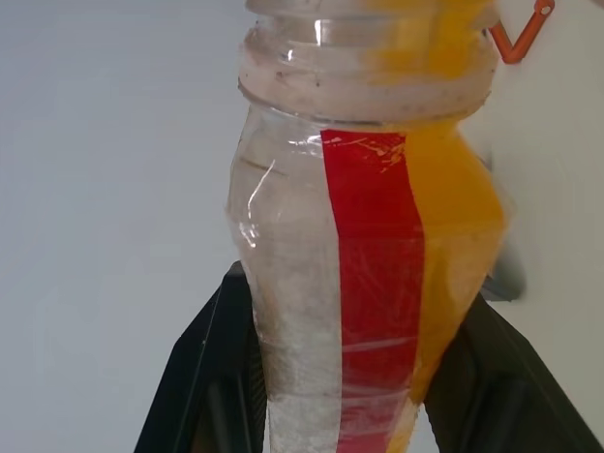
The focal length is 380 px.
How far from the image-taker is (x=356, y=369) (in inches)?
2.60

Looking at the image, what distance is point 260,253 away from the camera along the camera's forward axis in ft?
0.193

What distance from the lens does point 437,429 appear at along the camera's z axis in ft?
0.236

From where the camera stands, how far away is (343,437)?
78mm

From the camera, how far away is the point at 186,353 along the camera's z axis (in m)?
0.063

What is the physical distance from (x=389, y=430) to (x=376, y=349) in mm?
27

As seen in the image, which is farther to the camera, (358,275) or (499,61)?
(499,61)

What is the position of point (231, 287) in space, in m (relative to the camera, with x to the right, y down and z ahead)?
(-0.014, 0.012, 0.073)

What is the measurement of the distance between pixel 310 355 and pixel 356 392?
0.012 m

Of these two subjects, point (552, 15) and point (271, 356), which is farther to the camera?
point (552, 15)

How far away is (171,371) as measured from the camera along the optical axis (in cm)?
6.1

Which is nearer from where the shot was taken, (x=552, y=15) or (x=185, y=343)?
(x=185, y=343)

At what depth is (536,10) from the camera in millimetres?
349

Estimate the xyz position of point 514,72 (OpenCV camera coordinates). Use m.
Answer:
(0.232, -0.169, 0.410)

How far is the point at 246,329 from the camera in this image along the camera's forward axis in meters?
0.065

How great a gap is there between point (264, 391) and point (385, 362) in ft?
0.085

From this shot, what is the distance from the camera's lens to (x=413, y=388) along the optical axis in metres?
0.070

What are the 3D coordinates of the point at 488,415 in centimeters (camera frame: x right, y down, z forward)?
(3.1, 3.1, 6.1)
